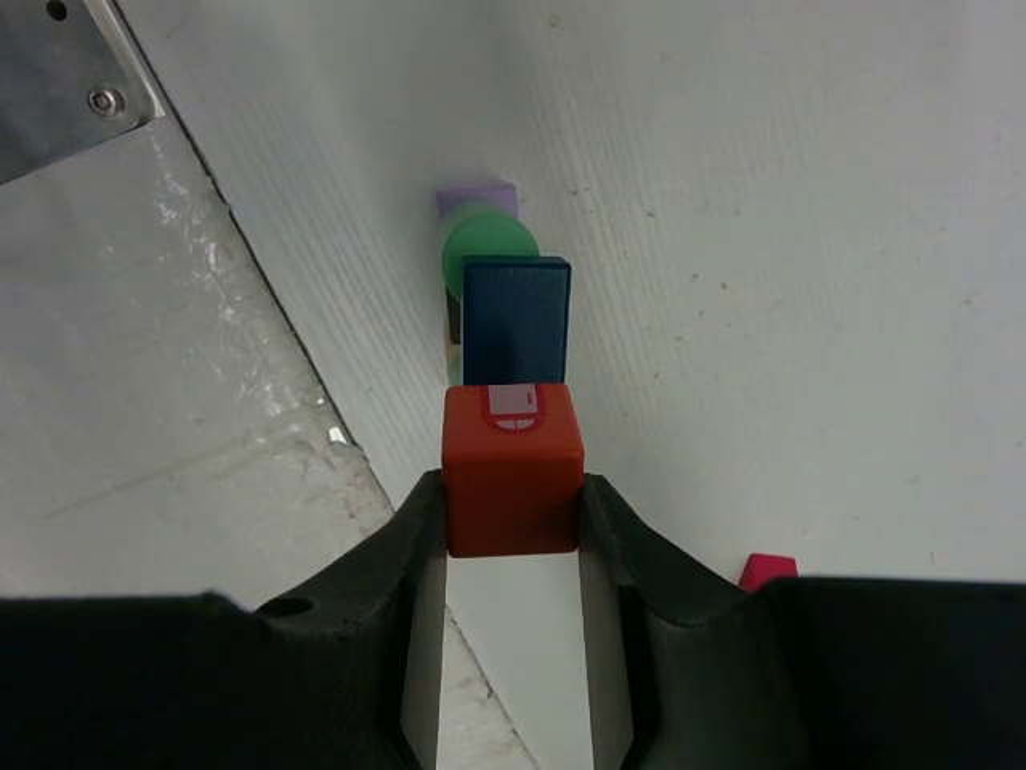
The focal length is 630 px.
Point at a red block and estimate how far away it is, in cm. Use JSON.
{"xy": [510, 437], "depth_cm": 13.7}
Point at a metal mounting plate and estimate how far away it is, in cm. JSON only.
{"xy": [66, 48], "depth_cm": 21.1}
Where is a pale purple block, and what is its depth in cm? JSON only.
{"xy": [500, 191], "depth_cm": 24.9}
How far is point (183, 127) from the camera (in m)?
0.235
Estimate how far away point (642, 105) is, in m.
0.257
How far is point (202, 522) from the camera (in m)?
0.288
